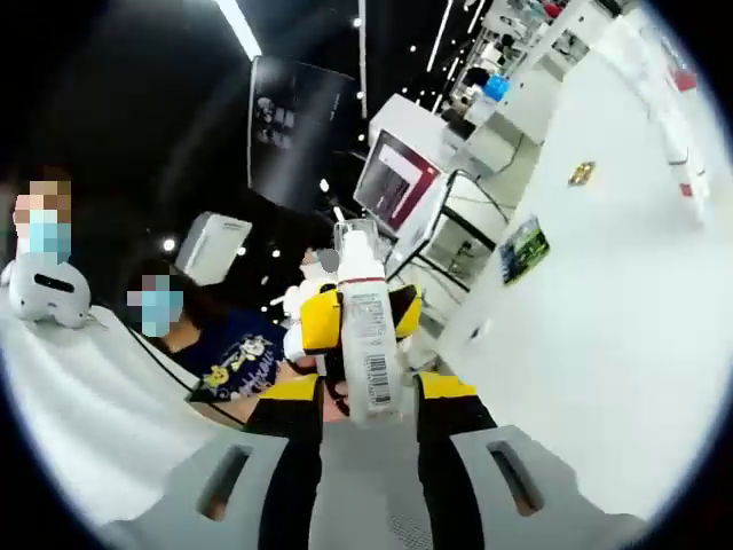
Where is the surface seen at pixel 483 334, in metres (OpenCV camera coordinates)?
(0.202, 0.111, 0.382)

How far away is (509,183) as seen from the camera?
2.676 metres

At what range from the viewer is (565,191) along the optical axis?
13.30 inches

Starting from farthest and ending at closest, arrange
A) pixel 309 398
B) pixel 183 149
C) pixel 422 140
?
pixel 422 140 → pixel 183 149 → pixel 309 398

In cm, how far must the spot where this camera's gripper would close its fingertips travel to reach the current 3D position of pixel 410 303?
4.1

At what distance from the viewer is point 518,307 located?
33.2 centimetres

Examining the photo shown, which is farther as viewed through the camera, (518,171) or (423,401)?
(518,171)

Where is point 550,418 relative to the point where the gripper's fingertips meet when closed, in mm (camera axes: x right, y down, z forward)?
(172, 94, 30)

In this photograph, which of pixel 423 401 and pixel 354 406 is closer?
pixel 423 401

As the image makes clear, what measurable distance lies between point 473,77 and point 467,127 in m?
1.940

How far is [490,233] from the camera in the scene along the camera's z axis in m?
1.939

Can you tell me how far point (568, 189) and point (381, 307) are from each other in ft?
1.528

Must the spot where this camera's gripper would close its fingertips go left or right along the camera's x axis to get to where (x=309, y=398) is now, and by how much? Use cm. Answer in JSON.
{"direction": "left", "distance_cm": 3.4}

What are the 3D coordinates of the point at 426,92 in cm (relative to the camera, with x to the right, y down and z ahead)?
(133.0, -411.1, 434.3)

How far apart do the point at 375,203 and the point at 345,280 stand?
78.5 cm

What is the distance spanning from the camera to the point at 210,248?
7.600 ft

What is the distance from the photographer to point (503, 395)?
0.811 feet

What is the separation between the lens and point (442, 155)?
160.49 inches

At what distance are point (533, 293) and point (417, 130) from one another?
186.85 inches

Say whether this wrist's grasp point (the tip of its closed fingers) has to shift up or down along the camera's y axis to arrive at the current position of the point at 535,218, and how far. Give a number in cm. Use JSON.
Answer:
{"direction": "up", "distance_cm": 16.7}

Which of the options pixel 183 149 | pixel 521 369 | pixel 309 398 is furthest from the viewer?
pixel 183 149

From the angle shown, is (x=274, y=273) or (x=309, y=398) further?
(x=274, y=273)

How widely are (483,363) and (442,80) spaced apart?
6.191 meters

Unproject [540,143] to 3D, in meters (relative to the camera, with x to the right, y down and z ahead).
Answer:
(2.141, -1.593, 2.152)

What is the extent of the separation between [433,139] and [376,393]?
4.878 m

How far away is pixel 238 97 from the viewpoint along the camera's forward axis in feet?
5.470

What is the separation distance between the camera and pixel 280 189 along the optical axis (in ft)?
2.897
